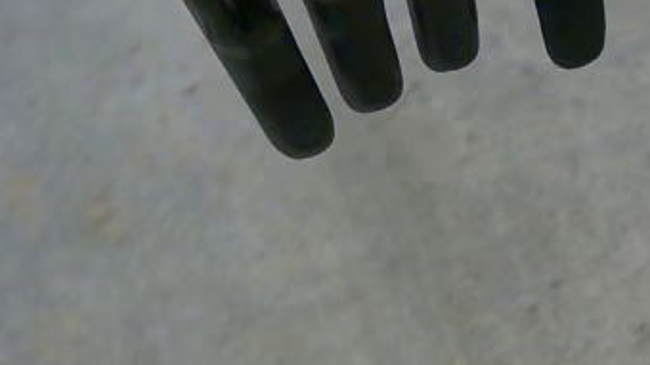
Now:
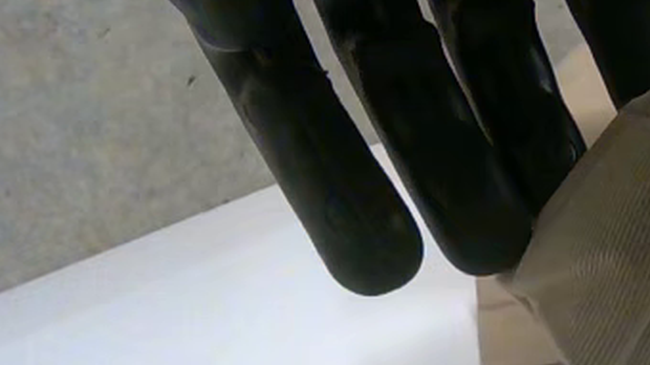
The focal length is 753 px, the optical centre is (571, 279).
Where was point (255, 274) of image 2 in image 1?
out of view
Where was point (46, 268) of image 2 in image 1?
out of view
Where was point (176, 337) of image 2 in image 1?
out of view
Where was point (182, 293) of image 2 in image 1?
out of view
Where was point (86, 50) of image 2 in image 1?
out of view
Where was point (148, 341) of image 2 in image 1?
out of view
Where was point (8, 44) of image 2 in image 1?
out of view
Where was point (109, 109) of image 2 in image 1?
out of view
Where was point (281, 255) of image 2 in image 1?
out of view
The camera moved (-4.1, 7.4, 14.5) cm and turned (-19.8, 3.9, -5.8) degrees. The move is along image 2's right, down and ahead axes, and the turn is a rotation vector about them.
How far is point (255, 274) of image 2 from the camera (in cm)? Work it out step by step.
In image 1: out of view, so can't triangulate
Depth by eye ≈ 42.3 cm
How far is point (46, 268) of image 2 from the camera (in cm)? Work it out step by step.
In image 1: out of view, so can't triangulate
Depth by eye ≈ 59.2 cm
